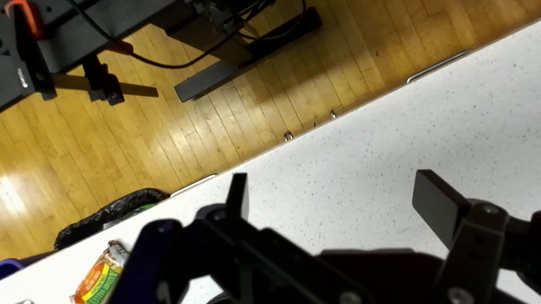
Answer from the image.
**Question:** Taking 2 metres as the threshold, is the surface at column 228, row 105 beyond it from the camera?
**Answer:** no

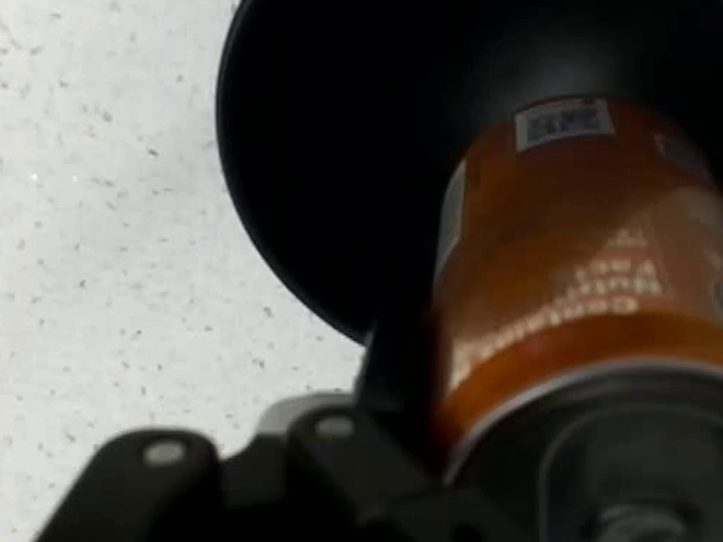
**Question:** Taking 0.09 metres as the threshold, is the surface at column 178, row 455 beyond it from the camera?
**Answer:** yes

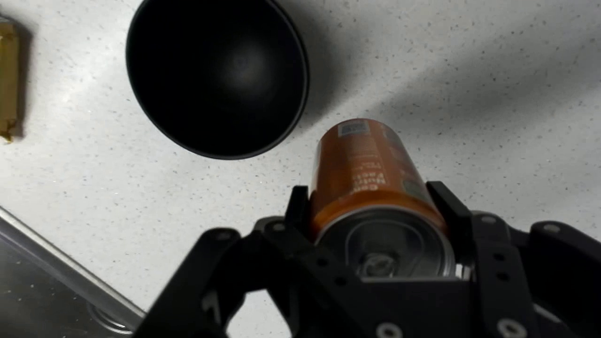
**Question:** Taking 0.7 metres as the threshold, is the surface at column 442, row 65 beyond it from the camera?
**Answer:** no

